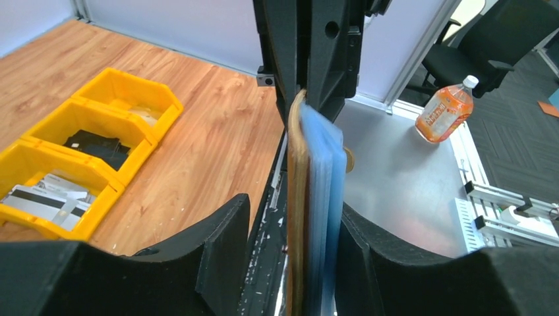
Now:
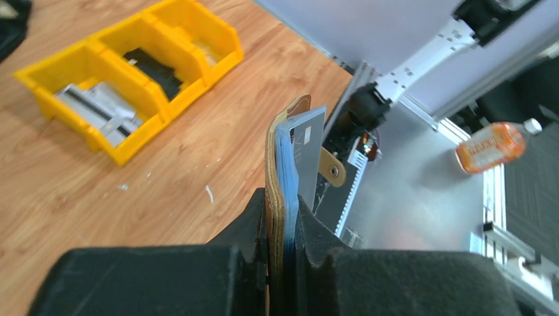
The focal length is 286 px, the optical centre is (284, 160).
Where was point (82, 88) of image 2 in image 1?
[28, 185]
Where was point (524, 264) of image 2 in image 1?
[517, 212]
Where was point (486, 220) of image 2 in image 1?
[466, 181]
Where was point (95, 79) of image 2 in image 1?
[41, 173]
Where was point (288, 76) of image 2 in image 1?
[233, 110]
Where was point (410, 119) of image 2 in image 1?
[363, 112]
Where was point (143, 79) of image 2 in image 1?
[84, 158]
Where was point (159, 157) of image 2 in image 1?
[121, 226]
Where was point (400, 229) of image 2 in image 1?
[383, 218]
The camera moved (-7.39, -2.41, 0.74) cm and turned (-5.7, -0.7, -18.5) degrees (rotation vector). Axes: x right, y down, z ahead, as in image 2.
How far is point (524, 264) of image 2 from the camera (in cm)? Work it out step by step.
Same point in image 1: (517, 212)
Lens distortion: small
Corrected for the turn = (517, 212) rotated by (5.7, 0.7, 18.5) degrees = (493, 254)
Disparity in x = 493 − 524 = -31 px
Pixels from centre = 493 − 284 = 209 px
Depth = (focal length × move right − pixels from centre × move ahead) ÷ disparity = (286 × (-7.39) − 209 × 0.74) ÷ (-31) = (-2113.54 − 154.66) ÷ (-31) = -2268.2 ÷ (-31) = 73.2 cm
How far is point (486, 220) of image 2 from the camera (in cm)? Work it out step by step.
Same point in image 1: (466, 181)
Lens distortion: small
Corrected for the turn = (466, 181) rotated by (5.7, 0.7, 18.5) degrees = (457, 210)
Disparity in x = 457 − 486 = -29 px
Pixels from centre = 457 − 284 = 173 px
Depth = (focal length × move right − pixels from centre × move ahead) ÷ disparity = (286 × (-7.39) − 173 × 0.74) ÷ (-29) = (-2113.54 − 128.02) ÷ (-29) = -2241.56 ÷ (-29) = 77.3 cm
